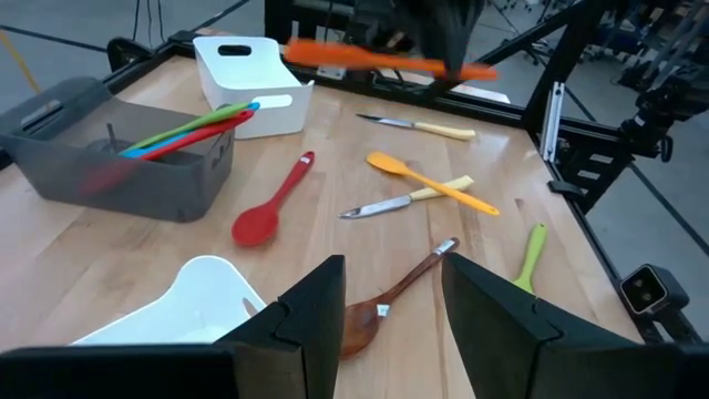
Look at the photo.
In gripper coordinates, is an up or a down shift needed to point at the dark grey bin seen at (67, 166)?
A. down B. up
A
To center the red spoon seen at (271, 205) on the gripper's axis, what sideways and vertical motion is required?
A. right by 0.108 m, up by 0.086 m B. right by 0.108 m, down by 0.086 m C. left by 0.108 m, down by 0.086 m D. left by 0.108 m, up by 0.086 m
C
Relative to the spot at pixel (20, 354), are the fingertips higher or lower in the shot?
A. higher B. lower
A
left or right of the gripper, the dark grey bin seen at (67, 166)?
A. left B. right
A
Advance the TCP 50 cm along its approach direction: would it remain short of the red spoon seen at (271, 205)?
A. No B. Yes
A
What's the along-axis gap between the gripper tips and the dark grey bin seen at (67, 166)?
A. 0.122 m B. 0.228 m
B
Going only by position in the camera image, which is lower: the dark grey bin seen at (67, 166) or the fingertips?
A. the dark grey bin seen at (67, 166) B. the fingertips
B
